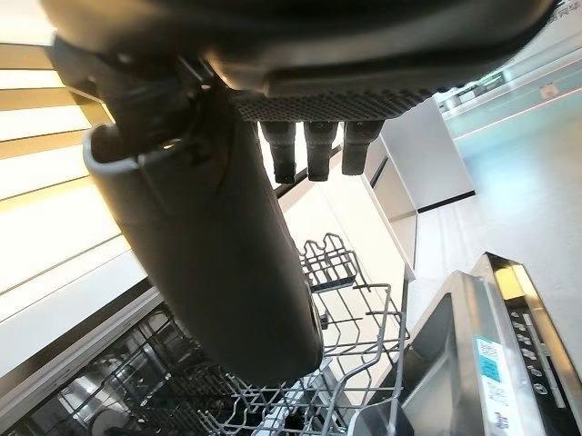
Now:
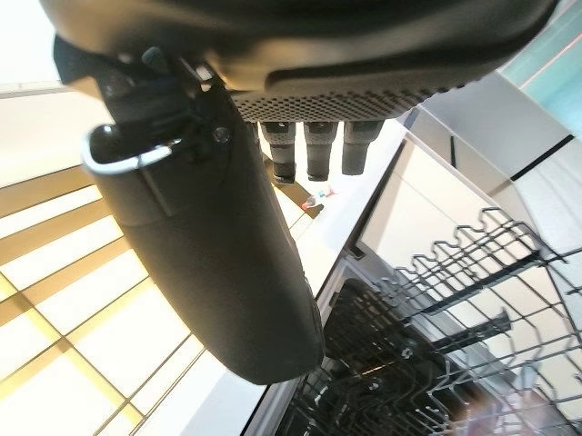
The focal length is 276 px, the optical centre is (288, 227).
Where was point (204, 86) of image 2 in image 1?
on the gripper
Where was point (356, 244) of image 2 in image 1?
hidden
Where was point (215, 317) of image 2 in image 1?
moved
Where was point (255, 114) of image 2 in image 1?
on the gripper
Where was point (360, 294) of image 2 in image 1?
hidden
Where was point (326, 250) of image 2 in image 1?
hidden
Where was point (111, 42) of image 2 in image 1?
on the gripper
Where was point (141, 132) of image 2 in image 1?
on the gripper
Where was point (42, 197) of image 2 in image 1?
out of view
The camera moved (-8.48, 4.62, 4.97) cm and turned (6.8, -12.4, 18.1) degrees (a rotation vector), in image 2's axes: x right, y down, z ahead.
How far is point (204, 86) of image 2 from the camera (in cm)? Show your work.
In image 1: it moves with the camera, so can't triangulate
Depth ≈ 5.2 cm
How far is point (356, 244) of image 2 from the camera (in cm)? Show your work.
In image 1: hidden, so can't triangulate
Depth ≈ 50.0 cm
